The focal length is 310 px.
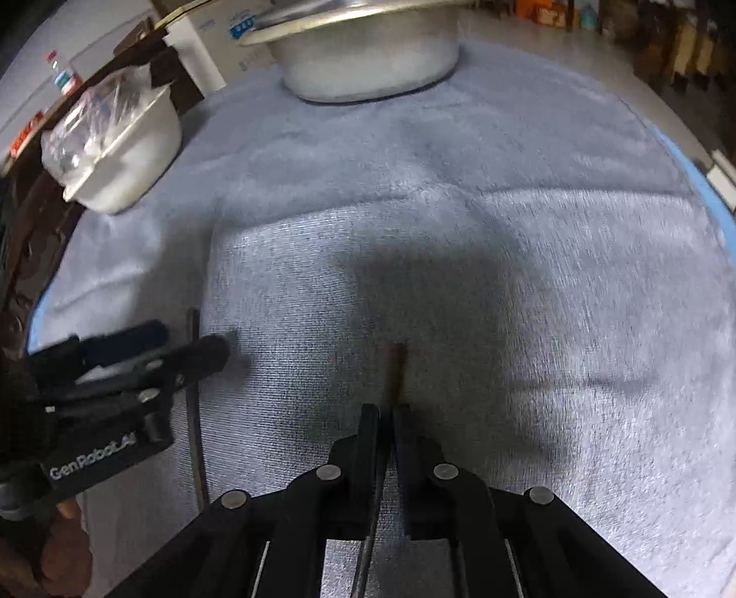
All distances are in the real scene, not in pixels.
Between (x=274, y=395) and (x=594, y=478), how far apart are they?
0.507ft

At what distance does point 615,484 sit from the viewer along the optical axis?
0.273 feet

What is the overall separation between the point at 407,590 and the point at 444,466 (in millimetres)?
77

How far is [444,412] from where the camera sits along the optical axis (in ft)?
0.39

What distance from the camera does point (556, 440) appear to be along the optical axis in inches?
3.97

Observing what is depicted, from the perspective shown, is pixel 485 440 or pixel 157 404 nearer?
pixel 157 404

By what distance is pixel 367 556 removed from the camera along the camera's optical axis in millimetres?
95

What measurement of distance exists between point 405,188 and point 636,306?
147mm

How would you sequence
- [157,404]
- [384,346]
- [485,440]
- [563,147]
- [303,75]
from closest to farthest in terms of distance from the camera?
[157,404]
[485,440]
[384,346]
[563,147]
[303,75]

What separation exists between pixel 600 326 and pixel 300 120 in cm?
27.9

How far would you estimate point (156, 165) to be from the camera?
26.8 centimetres

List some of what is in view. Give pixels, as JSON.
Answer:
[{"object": "pot", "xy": [372, 65]}, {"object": "bowl", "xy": [128, 155]}]

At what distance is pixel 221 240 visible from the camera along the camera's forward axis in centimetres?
19.3

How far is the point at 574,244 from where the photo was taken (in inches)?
5.36

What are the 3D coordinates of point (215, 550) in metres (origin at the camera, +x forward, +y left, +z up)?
(0.045, 0.036, -0.055)

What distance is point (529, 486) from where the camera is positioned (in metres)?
0.10

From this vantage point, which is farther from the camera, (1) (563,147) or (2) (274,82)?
(2) (274,82)

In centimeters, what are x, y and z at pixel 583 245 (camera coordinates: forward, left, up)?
(13.5, -11.6, 3.3)
